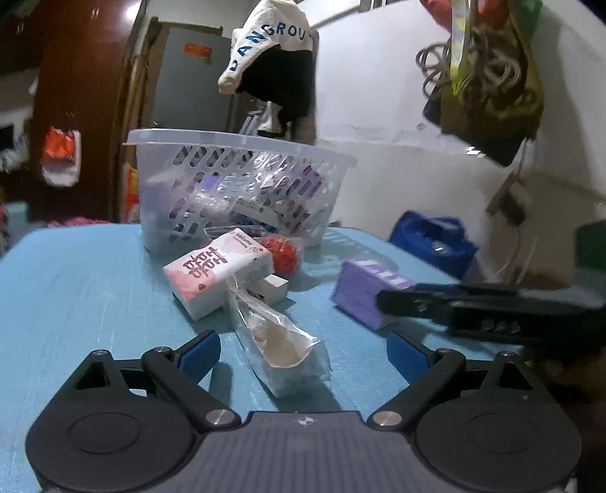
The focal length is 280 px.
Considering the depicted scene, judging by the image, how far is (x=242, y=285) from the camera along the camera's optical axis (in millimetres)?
198

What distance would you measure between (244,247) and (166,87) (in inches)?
103.20

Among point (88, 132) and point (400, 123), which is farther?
point (88, 132)

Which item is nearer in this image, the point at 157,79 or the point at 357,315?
the point at 357,315

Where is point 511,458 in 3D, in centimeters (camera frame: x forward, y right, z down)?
(3.7, 4.4, 4.0)

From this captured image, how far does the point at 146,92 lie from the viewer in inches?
75.41

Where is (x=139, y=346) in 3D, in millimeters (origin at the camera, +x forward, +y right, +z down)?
(150, -101, 47)

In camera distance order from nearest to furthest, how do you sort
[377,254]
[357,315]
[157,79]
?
[357,315] < [377,254] < [157,79]

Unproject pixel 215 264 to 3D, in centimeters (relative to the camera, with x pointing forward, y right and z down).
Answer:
(19.0, -6.1, -0.4)

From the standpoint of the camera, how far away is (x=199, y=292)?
17.6cm

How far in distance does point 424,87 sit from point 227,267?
650mm

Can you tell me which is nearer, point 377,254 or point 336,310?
point 336,310

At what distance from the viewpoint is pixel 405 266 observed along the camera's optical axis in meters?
0.385

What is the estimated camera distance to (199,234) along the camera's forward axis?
284 mm

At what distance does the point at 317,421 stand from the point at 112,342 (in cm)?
14.9

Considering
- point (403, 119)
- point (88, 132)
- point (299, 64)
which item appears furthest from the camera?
point (88, 132)

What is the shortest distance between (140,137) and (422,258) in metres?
0.649

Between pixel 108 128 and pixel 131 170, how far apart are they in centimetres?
46.2

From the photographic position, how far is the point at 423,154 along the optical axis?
790mm

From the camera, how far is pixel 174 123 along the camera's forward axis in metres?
2.121

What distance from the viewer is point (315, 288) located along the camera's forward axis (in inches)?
10.59

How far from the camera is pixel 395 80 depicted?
822 millimetres

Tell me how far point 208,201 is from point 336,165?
0.523 ft
